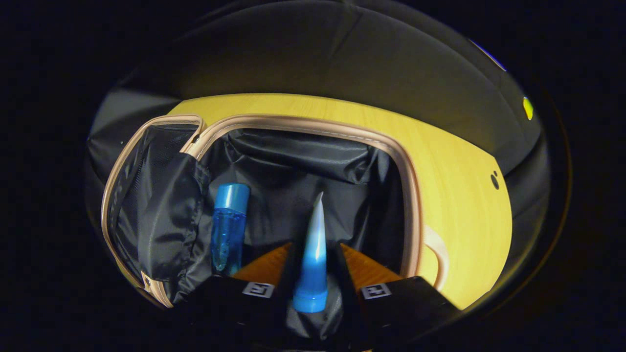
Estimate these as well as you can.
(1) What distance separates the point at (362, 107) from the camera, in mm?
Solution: That's 297 millimeters.
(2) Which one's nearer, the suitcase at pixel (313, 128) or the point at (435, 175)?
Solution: The suitcase at pixel (313, 128), I think.
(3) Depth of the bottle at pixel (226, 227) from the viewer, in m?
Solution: That's 0.131 meters.
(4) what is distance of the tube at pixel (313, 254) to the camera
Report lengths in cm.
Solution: I'd say 11.8 centimeters.
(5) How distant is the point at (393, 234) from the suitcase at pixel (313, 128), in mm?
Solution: roughly 137 millimeters
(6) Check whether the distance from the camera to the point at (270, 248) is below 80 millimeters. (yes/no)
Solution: No.
